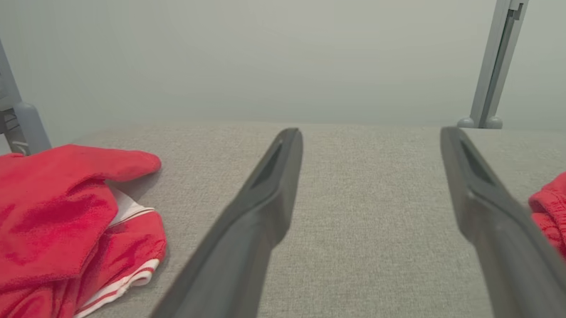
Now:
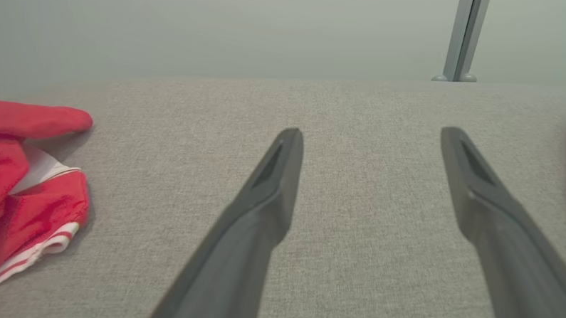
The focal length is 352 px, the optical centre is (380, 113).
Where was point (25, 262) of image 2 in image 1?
[115, 293]
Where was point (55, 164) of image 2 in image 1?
[132, 204]
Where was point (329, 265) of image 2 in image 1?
[376, 307]
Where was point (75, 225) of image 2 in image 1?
[156, 262]
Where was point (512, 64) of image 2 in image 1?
[537, 108]
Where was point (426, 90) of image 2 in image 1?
hidden
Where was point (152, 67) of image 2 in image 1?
[199, 107]
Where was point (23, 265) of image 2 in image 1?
[113, 295]
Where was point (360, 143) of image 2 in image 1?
[398, 191]
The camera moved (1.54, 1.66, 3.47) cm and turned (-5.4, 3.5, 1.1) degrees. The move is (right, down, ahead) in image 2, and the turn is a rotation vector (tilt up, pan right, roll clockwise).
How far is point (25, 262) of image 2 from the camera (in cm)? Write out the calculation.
Same point in image 1: (115, 293)
Lens distortion: too large to triangulate
Estimated depth ≈ 18.8 cm
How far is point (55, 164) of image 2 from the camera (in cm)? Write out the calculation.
Same point in image 1: (132, 204)
Lens distortion: too large to triangulate
Estimated depth ≈ 25.9 cm
